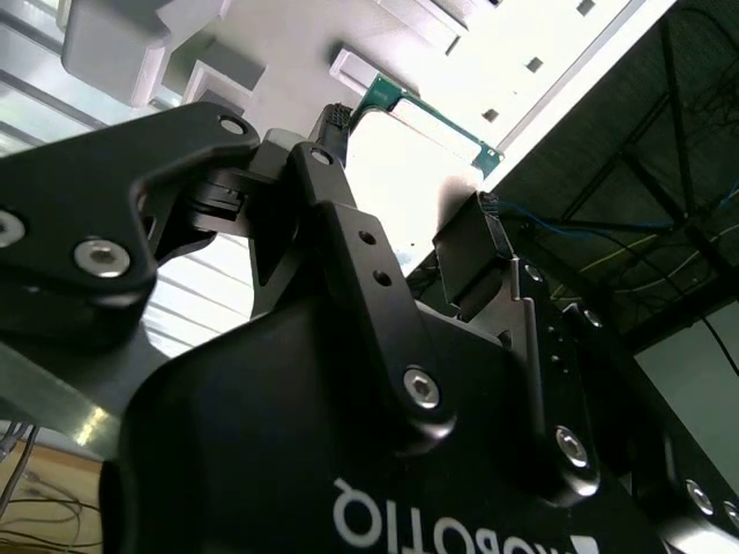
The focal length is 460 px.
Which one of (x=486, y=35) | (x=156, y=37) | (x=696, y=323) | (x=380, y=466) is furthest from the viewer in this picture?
(x=696, y=323)

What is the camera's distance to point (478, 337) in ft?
0.33

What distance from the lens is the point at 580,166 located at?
122.0 centimetres

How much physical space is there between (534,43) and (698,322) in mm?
1205

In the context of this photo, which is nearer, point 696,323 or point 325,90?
point 325,90

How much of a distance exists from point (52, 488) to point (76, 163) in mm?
1209

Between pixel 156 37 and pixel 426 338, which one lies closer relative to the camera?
pixel 426 338

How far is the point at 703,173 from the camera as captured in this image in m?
1.24

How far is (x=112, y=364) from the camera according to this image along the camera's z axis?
6.4 centimetres

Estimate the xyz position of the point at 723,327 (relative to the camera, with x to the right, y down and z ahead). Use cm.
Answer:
(88.3, 12.8, 111.9)

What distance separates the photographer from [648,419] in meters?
0.10

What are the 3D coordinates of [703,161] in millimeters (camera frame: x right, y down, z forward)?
(908, -309, 1218)

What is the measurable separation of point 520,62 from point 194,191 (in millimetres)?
260

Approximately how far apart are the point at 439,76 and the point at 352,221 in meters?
0.24

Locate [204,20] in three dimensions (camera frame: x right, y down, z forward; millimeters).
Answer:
(-86, -135, 240)

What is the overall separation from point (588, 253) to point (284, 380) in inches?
60.35

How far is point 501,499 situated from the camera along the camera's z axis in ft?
0.24

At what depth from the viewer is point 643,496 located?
0.10 m

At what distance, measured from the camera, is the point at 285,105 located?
12.11 inches

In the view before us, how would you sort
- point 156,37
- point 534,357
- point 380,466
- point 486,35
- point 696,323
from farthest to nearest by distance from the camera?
point 696,323, point 486,35, point 156,37, point 534,357, point 380,466

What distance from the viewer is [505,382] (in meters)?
0.09

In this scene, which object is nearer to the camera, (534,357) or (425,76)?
(534,357)

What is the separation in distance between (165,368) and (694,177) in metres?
1.54
